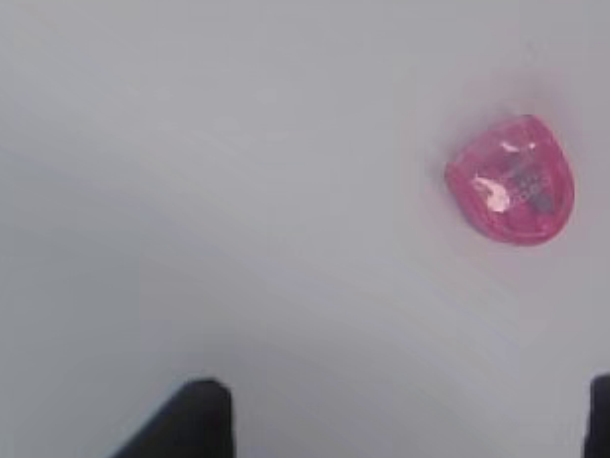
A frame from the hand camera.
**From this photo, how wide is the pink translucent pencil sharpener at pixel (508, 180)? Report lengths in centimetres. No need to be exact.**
4

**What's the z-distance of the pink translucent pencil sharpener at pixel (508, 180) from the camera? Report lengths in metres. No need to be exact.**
0.32

